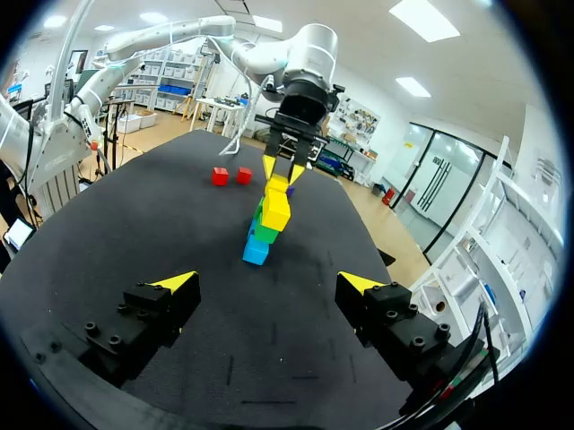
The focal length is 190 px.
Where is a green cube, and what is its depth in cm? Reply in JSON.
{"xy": [265, 235], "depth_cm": 26.8}
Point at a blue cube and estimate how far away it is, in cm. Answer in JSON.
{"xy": [256, 251], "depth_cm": 26.1}
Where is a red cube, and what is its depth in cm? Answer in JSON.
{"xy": [220, 175], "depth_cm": 40.6}
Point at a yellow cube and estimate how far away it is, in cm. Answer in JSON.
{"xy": [275, 205], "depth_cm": 25.8}
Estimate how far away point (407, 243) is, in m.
2.705
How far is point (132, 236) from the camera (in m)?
0.213
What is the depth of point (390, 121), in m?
3.799
